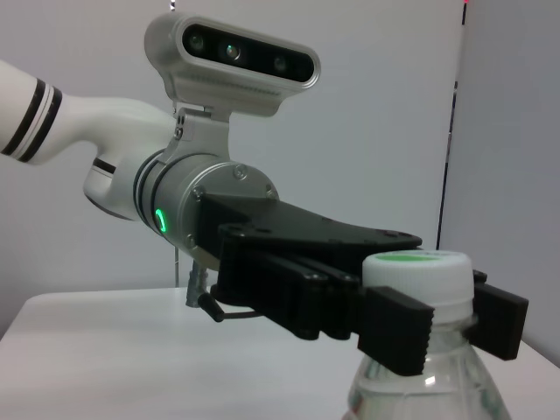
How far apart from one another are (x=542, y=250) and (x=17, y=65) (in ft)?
2.162

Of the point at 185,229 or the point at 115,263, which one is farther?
the point at 115,263

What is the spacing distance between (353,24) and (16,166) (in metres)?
0.475

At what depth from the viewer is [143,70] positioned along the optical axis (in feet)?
2.223

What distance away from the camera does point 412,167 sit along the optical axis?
2.582ft

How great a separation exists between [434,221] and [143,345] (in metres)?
0.467

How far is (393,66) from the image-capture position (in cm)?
73.9

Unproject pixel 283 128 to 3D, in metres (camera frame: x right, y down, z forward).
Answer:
(-0.004, -0.116, 0.733)

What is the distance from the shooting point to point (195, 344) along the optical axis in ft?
1.963

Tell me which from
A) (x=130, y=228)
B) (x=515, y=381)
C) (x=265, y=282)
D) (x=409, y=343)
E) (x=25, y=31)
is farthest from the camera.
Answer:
(x=130, y=228)

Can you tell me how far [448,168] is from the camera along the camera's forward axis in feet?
2.609

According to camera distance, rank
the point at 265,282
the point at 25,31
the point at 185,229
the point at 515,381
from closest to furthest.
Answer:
the point at 265,282, the point at 185,229, the point at 515,381, the point at 25,31

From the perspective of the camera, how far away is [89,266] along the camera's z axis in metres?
0.732

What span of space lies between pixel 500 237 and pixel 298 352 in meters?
0.304

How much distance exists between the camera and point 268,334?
630 millimetres

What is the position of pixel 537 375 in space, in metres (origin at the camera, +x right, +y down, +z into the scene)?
(0.266, 0.173, 0.565)

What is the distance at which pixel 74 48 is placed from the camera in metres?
0.655

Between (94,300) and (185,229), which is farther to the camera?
(94,300)

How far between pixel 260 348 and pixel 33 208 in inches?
13.89

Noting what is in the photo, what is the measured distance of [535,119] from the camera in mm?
615

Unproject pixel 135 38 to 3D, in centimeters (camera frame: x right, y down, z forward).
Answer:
(-18.8, -21.5, 66.6)

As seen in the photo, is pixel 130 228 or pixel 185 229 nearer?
pixel 185 229

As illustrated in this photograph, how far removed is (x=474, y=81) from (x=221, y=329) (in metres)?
0.469
